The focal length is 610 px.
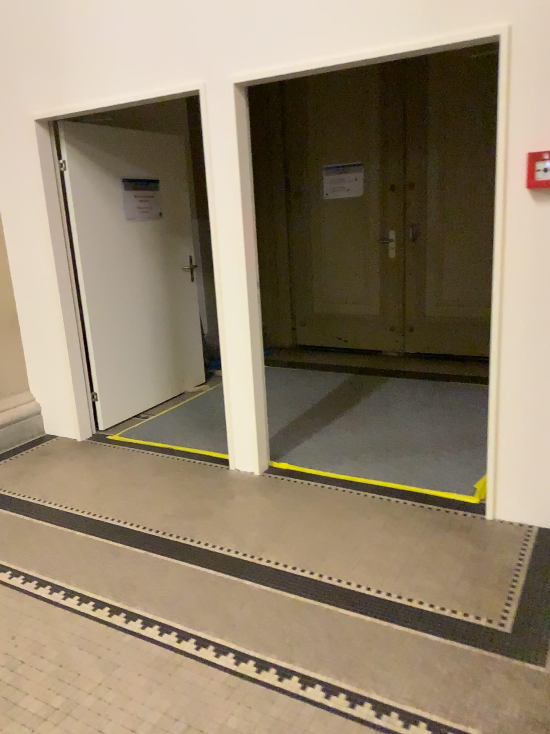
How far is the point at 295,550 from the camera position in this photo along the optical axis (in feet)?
8.40

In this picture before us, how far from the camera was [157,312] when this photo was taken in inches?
182

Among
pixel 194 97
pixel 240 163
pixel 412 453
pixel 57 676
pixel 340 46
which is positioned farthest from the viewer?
pixel 412 453

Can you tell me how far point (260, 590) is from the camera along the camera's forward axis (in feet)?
7.58

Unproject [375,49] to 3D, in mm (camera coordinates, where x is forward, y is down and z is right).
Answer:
(2512, -1283, 420)

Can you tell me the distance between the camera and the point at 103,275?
13.4 feet

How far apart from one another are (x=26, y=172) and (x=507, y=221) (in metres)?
2.84

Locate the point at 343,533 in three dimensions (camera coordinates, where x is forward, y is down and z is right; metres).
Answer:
(2.68, 0.77, 0.31)

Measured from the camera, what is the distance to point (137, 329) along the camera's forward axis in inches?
174

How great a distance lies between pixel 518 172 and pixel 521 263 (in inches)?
13.9

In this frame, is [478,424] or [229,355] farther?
[478,424]

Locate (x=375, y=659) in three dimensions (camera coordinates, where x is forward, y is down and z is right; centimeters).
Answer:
(192, 95, 32)

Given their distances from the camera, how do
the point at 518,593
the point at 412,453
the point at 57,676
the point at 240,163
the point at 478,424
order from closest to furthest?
the point at 57,676 → the point at 518,593 → the point at 240,163 → the point at 412,453 → the point at 478,424

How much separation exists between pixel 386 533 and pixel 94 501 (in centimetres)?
150

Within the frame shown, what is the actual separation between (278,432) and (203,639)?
192cm

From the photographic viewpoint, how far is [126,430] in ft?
13.6

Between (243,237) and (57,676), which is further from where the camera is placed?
(243,237)

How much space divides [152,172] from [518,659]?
381 centimetres

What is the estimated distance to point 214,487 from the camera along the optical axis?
127 inches

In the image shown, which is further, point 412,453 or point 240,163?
point 412,453

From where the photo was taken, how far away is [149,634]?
211cm

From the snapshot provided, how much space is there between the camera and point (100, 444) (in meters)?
3.93

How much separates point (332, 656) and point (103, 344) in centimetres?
278
